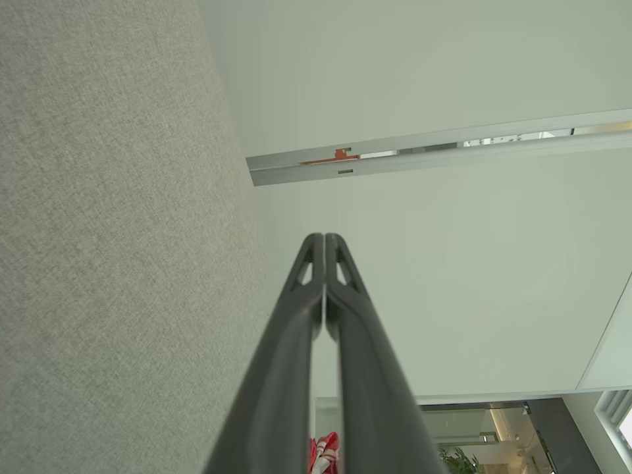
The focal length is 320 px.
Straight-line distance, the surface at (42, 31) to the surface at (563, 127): 32.3in.
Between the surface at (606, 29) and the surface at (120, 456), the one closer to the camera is the surface at (120, 456).
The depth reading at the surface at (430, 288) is 36.5in.
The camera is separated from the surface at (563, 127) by 25.2in.
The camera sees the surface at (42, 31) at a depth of 5.8in.
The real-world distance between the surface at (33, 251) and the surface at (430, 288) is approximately 36.2in.
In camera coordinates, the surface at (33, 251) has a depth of 5.6in.
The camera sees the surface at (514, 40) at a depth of 22.4in.
